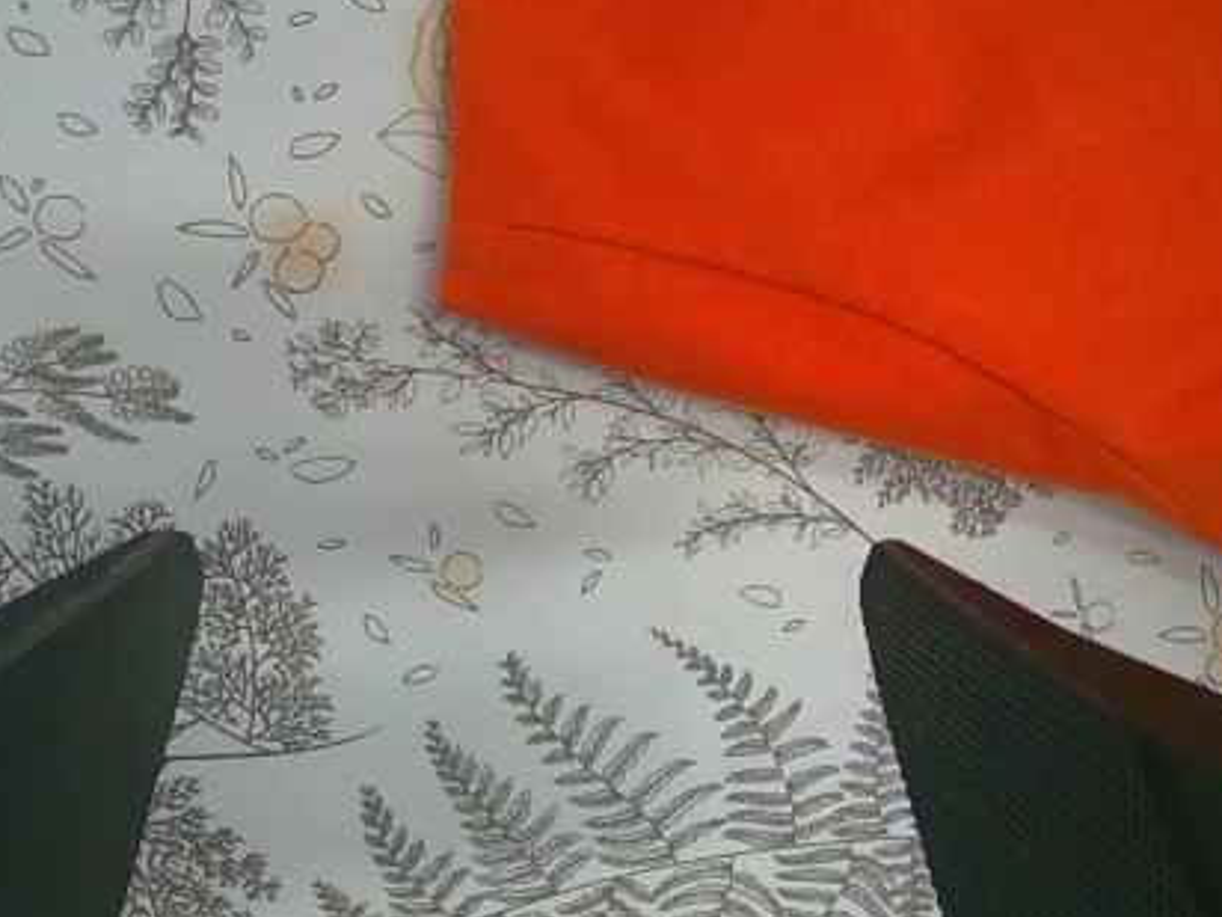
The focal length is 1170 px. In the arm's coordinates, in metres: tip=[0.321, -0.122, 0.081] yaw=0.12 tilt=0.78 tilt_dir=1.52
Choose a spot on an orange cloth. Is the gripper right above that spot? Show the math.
Orange cloth: pixel (992, 84)
Going straight down, the gripper lands at: (465, 479)
Error right in the picture ≈ 0.087 m
Error up in the picture ≈ 0.069 m
Picture right, in the arm's axes = (cos(yaw), sin(yaw)) = (cos(0.12), sin(0.12)) = (0.993, 0.120)
Picture up, in the arm's axes = (-sin(yaw), cos(yaw)) = (-0.120, 0.993)
Move = error right × picture right + error up × picture up = 0.087 × (0.993, 0.120) + 0.069 × (-0.120, 0.993) = (0.078, 0.079) m
New position = tip + move = (0.321, -0.122) + (0.078, 0.079) = (0.399, -0.043) m
Distance to move = √(0.078² + 0.079²) = 0.111 m
Lined up (within 0.02 m)? 0.111 ≥ 0.02, so no
